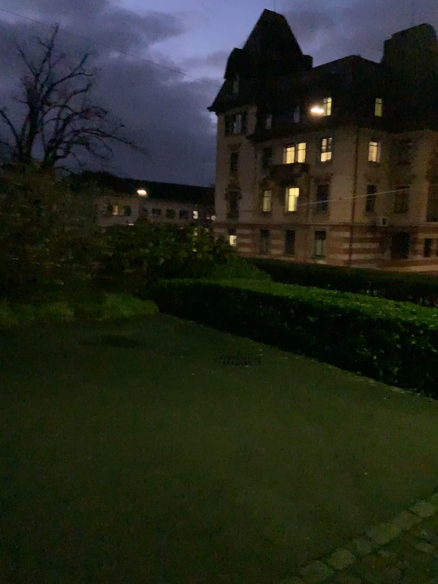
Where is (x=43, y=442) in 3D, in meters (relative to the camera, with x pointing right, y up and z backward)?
(-1.25, -1.13, -3.49)

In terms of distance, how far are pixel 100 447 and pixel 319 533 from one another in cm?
165

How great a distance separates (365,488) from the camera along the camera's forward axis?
3049 mm

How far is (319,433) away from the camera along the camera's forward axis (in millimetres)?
3893

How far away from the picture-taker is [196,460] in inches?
131

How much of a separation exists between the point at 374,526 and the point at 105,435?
1.99 m

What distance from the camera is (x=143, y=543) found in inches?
95.5

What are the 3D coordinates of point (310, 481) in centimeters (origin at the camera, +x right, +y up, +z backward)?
(59, -125, -311)

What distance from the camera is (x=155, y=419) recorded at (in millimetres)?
4027

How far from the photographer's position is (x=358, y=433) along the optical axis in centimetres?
391

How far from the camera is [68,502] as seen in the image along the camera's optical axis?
109 inches

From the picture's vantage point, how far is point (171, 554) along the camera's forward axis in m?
2.35

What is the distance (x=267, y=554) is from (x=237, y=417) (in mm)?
1798

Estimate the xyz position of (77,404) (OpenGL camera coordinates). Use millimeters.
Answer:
(-1241, -1044, -4297)

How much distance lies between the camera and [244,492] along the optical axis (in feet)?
9.65
